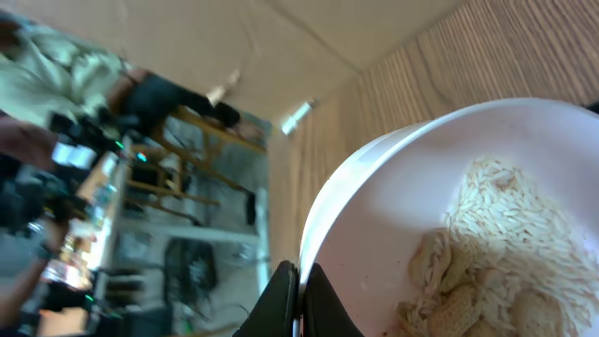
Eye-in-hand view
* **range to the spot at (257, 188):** 1904 mm
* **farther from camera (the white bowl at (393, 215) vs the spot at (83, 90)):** The spot at (83, 90)
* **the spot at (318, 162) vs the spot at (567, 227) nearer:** The spot at (567, 227)
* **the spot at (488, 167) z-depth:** 115 mm
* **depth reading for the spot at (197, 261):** 2057 mm
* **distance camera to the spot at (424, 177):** 117 mm
